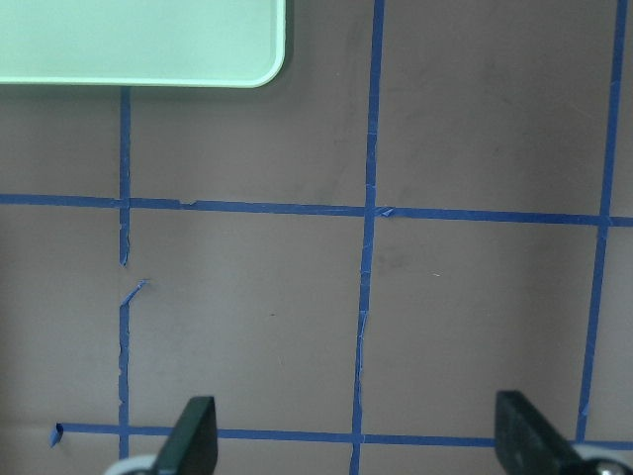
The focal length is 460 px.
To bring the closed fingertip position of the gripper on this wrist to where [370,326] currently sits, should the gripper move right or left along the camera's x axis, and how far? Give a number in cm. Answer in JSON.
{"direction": "right", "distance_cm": 4.2}

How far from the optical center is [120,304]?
0.467m

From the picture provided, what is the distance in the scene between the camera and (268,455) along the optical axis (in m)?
0.485

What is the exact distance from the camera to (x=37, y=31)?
43.7 cm

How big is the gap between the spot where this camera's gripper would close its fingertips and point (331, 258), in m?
0.306

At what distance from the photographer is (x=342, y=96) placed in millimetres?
447

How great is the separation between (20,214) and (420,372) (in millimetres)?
436

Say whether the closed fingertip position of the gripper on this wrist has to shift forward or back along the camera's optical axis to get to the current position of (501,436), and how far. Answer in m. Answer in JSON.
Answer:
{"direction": "back", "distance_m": 0.020}

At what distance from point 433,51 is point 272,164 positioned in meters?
0.190

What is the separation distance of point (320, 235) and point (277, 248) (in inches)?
1.81

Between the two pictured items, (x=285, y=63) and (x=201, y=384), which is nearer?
(x=285, y=63)

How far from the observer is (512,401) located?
13.6 cm

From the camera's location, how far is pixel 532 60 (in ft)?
1.455

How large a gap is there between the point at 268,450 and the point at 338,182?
0.953ft

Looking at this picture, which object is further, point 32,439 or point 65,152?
point 32,439

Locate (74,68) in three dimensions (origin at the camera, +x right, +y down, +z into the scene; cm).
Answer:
(-23.4, -16.4, 44.1)

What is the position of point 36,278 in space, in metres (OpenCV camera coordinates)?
(-0.285, 0.040, 0.464)

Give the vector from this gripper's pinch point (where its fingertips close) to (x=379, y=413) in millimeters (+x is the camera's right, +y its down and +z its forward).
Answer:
(52, 124, 321)

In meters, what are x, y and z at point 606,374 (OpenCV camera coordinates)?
(0.303, 0.142, 0.479)

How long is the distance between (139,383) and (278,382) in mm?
144

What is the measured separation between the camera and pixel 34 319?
0.468 metres

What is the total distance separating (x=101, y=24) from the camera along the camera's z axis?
0.436 metres

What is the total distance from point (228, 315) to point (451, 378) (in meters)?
0.240

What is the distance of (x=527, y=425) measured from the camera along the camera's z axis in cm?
12.3
